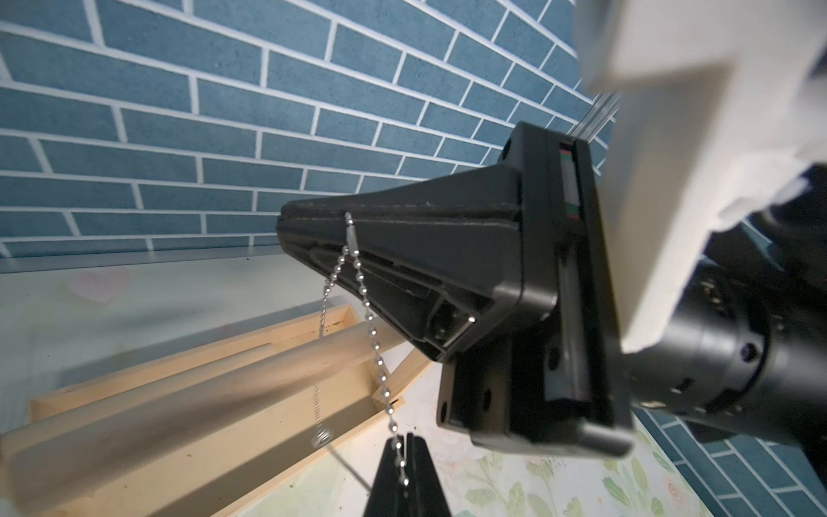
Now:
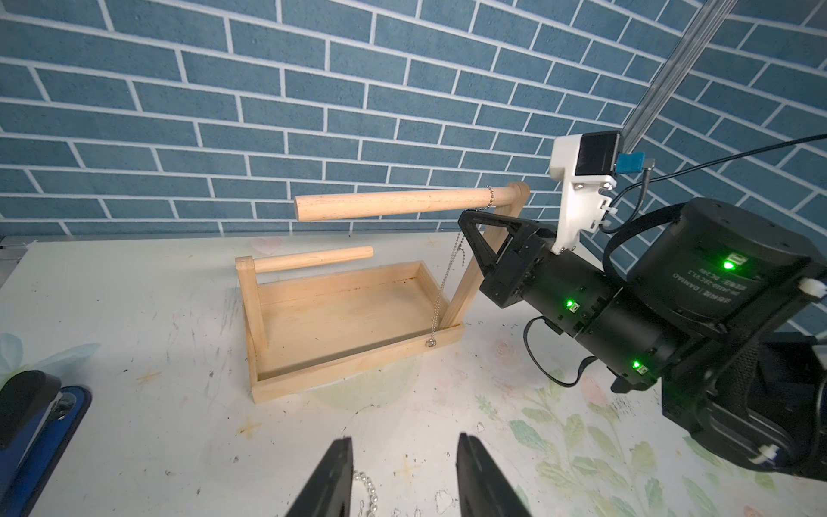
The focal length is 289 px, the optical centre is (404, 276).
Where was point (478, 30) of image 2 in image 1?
[433, 2]
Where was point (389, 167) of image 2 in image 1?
[305, 170]
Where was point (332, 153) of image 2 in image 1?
[211, 146]
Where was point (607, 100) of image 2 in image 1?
[555, 113]
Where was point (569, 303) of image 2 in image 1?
moved
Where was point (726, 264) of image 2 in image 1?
moved
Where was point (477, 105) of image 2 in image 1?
[424, 102]
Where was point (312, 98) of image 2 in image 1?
[163, 56]
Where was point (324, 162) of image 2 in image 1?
[199, 158]
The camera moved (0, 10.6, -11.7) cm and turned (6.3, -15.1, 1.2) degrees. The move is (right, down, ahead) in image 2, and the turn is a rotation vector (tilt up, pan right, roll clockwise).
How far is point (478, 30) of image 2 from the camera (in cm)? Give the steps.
In image 1: (433, 2)
Lens distortion: small, but non-square pixels can throw off triangulation
Estimated depth ≈ 45.5 cm
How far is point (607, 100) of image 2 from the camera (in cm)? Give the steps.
In image 1: (555, 113)
Lens distortion: small, but non-square pixels can throw off triangulation
Estimated depth ≈ 62.8 cm
